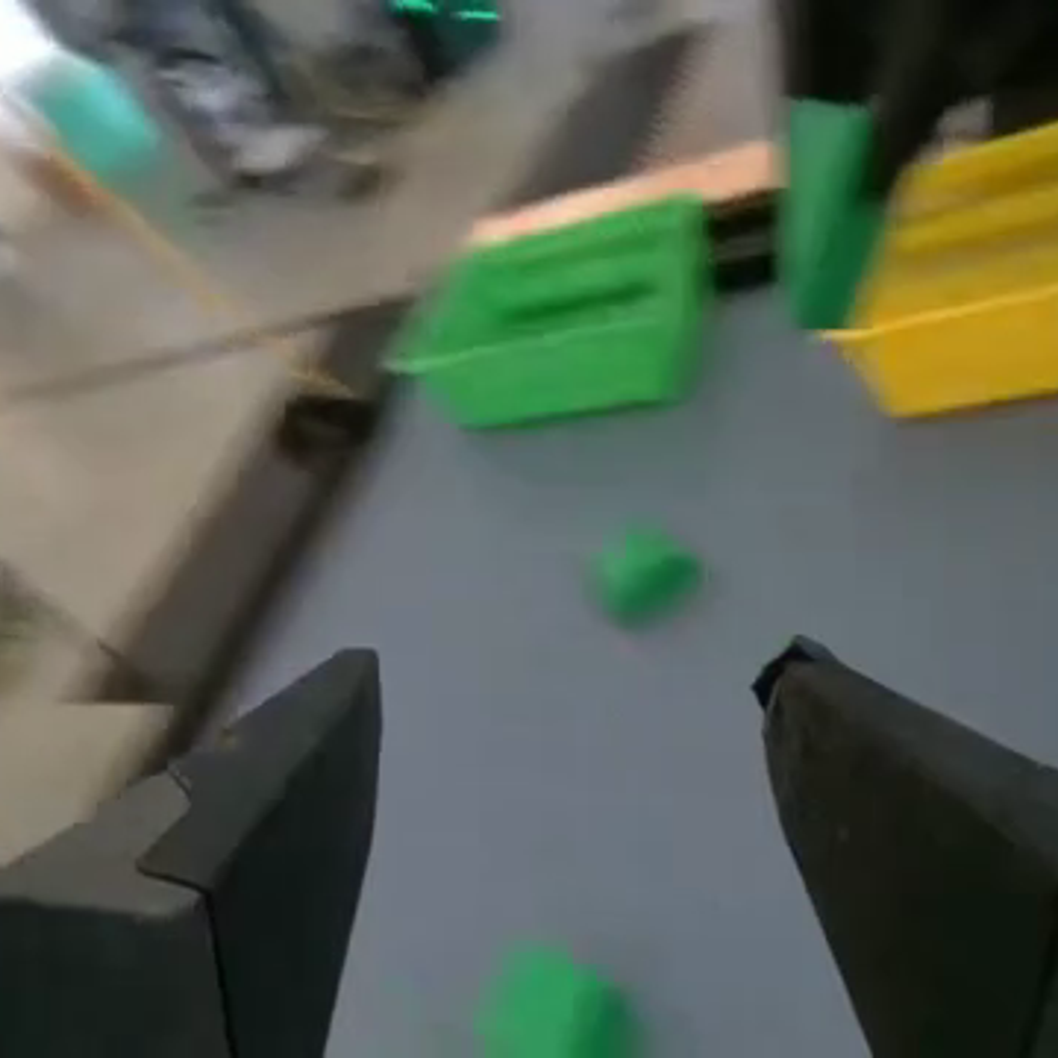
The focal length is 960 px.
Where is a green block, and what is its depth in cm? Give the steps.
Location: (553, 1015)
Edges: (489, 1003), (627, 1003)
Size in the image = 627 - 489 = 138 px
Physical size ≈ 3.8 cm
Depth = focal length × physical size / size in the image = 960 × 3.8 / 138 = 26.4 cm
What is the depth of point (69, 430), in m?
3.590
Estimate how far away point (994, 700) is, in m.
0.289
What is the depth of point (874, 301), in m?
0.432
